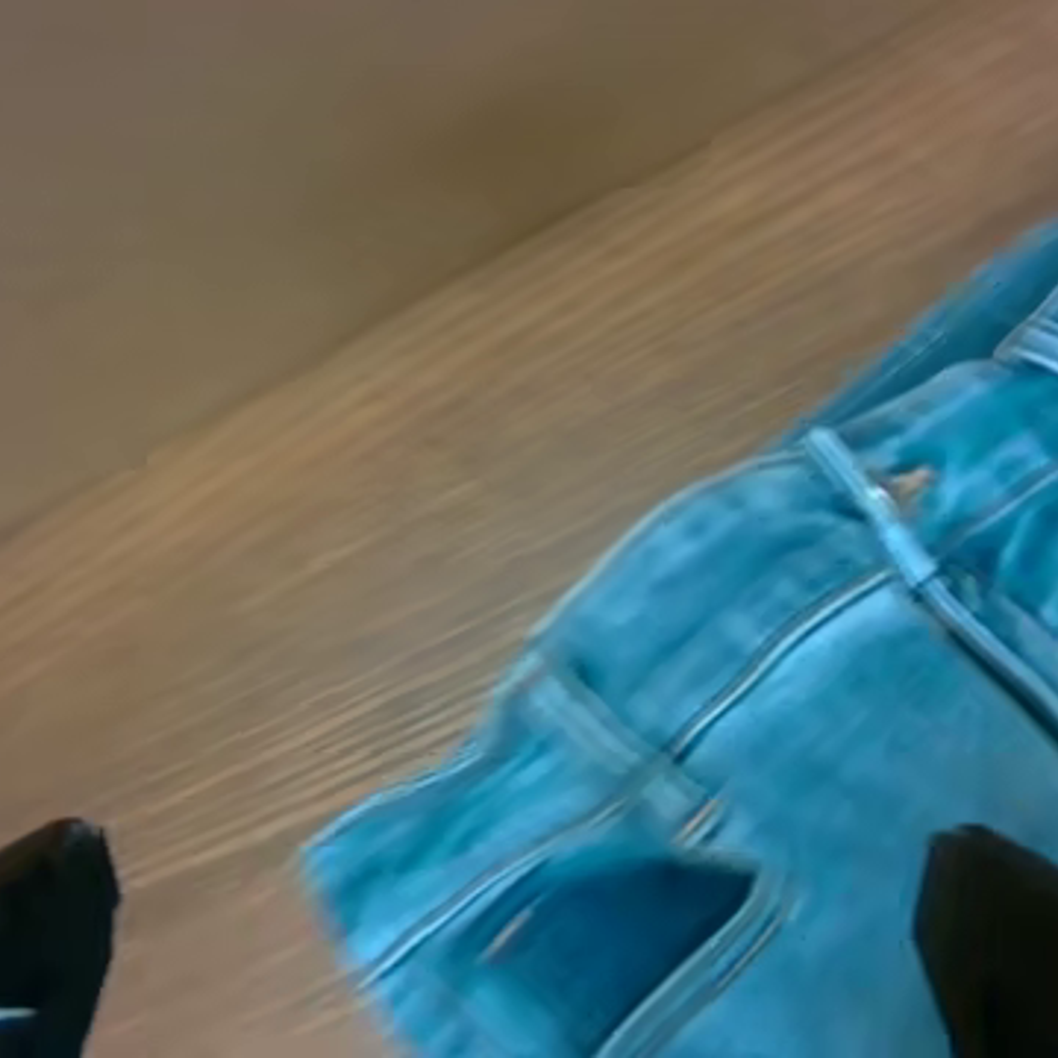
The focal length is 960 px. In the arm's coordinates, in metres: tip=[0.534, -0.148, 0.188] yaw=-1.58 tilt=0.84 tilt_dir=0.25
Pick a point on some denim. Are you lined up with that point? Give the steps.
Denim: at (1047, 612)
Spot straight below the gripper: (686, 887)
Gap right in the image ≈ 0.082 m
Gap up in the image ≈ 0.054 m
Image right, in the arm's axes = (cos(yaw), sin(yaw)) = (cos(-1.58), sin(-1.58)) = (-0.009, -1.000)
Image up, in the arm's axes = (-sin(yaw), cos(yaw)) = (1.000, -0.009)
Move = gap right * image right + gap up * image up = 0.082 * (-0.009, -1.000) + 0.054 * (1.000, -0.009) = (0.053, -0.082) m
New position = tip + move = (0.534, -0.148) + (0.053, -0.082) = (0.587, -0.230) m
Distance to move = sqrt(0.053^2 + (-0.082)^2) = 0.098 m
Lined up (within 0.02 m)? 0.098 >= 0.02, so no
